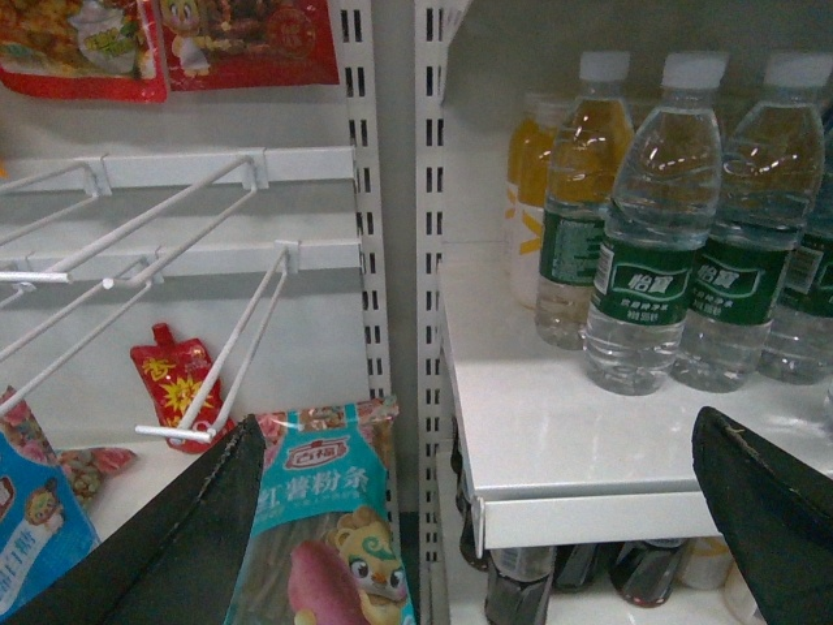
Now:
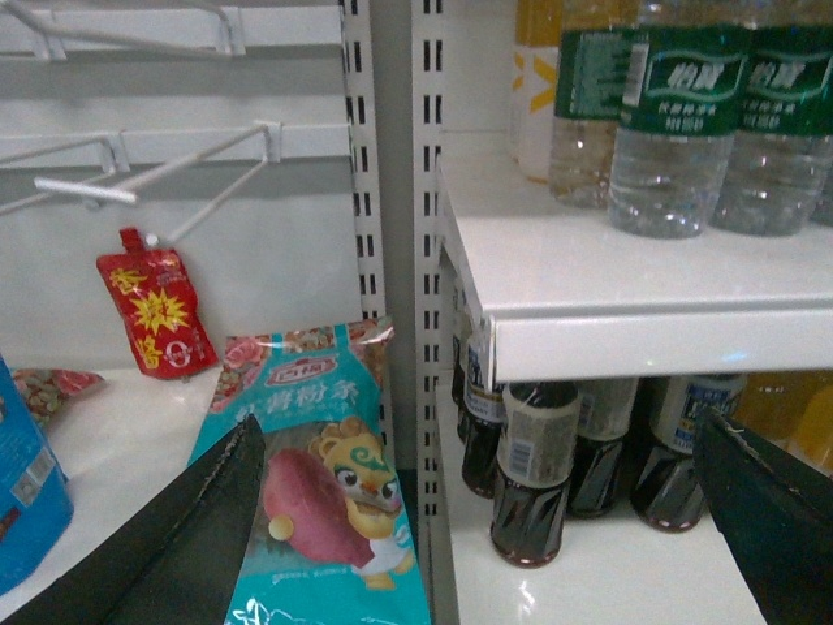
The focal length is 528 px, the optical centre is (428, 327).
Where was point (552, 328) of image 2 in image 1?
[528, 506]
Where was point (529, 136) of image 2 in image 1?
[519, 269]
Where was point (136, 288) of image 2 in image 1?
[165, 374]
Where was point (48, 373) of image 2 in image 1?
[89, 454]
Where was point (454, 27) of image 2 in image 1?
[454, 157]
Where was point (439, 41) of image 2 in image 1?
[440, 167]
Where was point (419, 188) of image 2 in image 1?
[422, 287]
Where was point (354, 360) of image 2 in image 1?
[363, 442]
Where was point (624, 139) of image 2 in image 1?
[595, 315]
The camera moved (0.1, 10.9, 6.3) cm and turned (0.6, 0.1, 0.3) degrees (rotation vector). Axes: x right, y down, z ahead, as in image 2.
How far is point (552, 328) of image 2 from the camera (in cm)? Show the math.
In image 1: (528, 506)
Lens distortion: small
With the camera's turn undone = (528, 506) rotated by (-0.6, -0.1, -0.3) degrees = (528, 512)
Shift in y = 512 - 328 = 184 px
Pixels from centre = 512 - 327 = 185 px
Depth = (focal length * move down - pixels from centre * move ahead) / shift = (528 * 10.9 - 185 * 6.3) / 184 = (5755.2 - 1165.5) / 184 = 4589.7 / 184 = 24.9 cm
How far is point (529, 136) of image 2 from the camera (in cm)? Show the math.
In image 1: (519, 269)
Lens distortion: small
With the camera's turn undone = (519, 269) rotated by (-0.6, -0.1, -0.3) degrees = (518, 274)
Shift in y = 274 - 136 = 138 px
Pixels from centre = 274 - 327 = -53 px
Depth = (focal length * move down - pixels from centre * move ahead) / shift = (528 * 10.9 - (-53) * 6.3) / 138 = (5755.2 - (-333.9)) / 138 = 6089.1 / 138 = 44.1 cm
